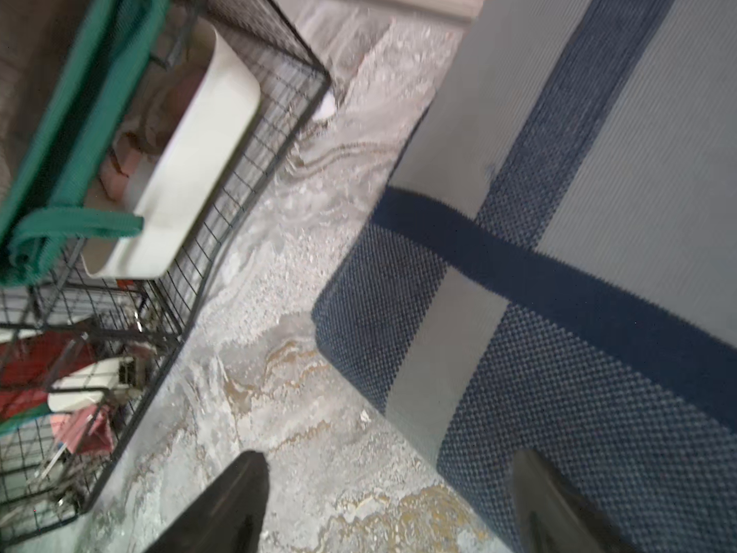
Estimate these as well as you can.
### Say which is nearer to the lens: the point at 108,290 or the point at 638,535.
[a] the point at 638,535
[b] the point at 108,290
a

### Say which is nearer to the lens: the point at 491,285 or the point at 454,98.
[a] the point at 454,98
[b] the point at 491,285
b

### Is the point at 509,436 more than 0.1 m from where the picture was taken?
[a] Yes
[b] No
a

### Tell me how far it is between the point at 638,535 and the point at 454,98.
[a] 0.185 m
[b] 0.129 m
a

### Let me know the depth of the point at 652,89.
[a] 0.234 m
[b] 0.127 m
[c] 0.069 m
b

